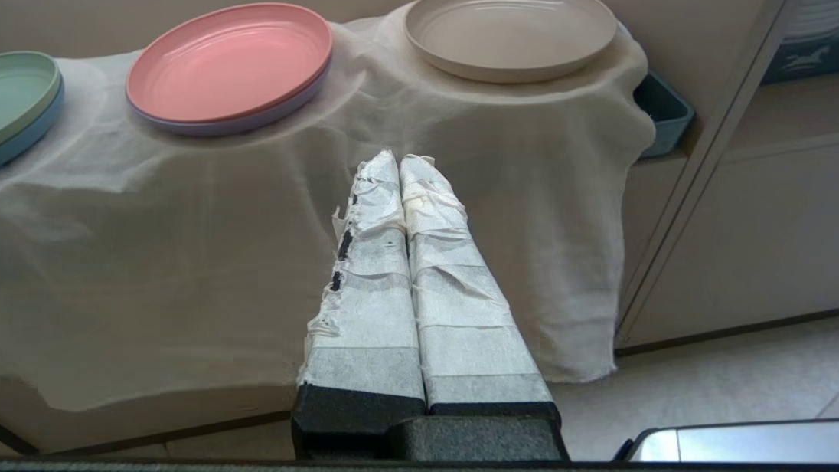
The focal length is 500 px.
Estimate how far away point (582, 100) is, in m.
0.41
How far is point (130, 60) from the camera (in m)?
0.55
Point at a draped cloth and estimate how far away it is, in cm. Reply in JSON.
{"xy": [172, 243], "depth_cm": 41.5}
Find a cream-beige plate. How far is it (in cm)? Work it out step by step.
Position in the image: (509, 28)
Edge pixels: (407, 35), (618, 27)
Size in pixels = sqrt((618 - 407)^2 + (35 - 27)^2) = 211 px
Physical size: about 19.8 cm
Depth = focal length * physical size / size in pixels = 500 * 19.8 / 211 = 46.9 cm
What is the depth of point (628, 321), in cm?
66.4
